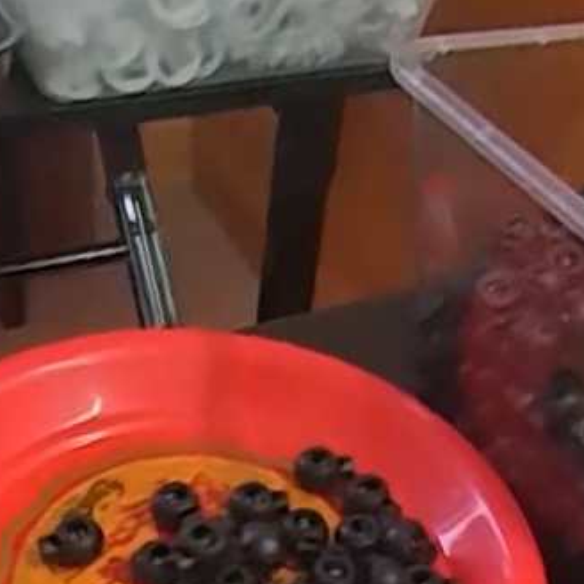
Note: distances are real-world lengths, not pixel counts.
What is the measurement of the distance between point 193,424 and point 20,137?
0.61 metres

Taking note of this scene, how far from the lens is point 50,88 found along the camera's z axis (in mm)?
693

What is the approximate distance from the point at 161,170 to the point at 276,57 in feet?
4.32

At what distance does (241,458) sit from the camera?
0.46 metres

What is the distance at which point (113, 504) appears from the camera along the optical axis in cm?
43.2

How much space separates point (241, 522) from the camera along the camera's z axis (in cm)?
41.8

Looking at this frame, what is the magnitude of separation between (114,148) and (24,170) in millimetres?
81

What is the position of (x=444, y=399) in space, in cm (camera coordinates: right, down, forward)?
(6.2, 4.4, 47.6)

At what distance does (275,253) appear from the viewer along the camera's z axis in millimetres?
886

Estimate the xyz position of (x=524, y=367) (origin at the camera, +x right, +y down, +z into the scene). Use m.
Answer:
(0.082, 0.027, 0.417)

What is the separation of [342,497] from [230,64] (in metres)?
0.36

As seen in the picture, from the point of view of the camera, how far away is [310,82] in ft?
2.46

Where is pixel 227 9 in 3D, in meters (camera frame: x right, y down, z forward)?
(-0.037, -0.159, 0.701)

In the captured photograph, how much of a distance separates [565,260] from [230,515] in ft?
0.51

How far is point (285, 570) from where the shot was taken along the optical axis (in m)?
0.40

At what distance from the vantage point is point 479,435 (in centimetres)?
45.2

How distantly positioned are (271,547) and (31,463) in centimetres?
10.4

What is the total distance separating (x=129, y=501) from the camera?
43.3 cm
